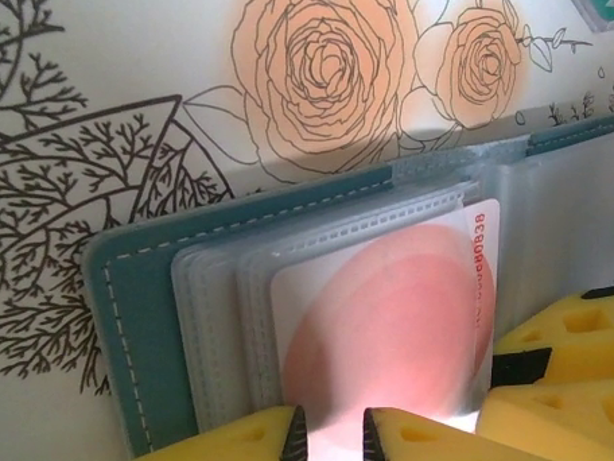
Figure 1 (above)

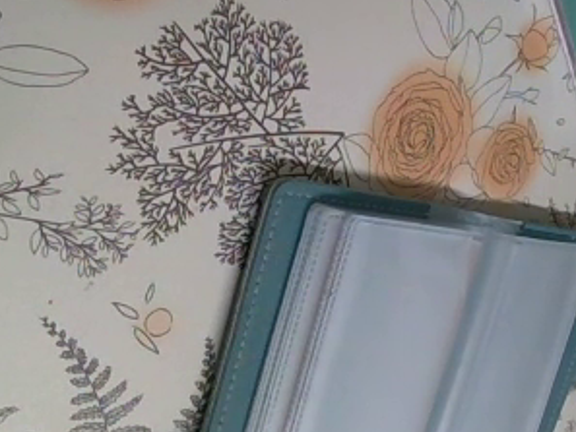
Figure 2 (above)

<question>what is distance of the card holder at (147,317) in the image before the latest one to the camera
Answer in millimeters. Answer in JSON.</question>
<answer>{"result_mm": 79}</answer>
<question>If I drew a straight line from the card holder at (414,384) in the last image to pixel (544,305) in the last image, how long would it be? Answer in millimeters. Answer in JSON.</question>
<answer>{"result_mm": 63}</answer>
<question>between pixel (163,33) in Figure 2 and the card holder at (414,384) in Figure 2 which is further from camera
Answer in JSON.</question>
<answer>{"result": "card holder at (414,384) in Figure 2"}</answer>
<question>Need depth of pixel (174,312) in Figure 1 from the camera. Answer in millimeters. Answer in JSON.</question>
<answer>{"result_mm": 81}</answer>
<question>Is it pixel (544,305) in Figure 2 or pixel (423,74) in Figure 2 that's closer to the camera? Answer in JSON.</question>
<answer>{"result": "pixel (423,74) in Figure 2"}</answer>
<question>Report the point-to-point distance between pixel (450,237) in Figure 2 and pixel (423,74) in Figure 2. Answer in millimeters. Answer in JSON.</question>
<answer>{"result_mm": 47}</answer>
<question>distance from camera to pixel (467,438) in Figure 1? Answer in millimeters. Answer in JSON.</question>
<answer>{"result_mm": 74}</answer>
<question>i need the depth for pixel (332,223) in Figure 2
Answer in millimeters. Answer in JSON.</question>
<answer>{"result_mm": 194}</answer>
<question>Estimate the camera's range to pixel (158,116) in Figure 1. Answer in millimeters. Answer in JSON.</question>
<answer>{"result_mm": 79}</answer>
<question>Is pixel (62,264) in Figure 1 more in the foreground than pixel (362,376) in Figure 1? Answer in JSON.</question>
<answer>{"result": true}</answer>
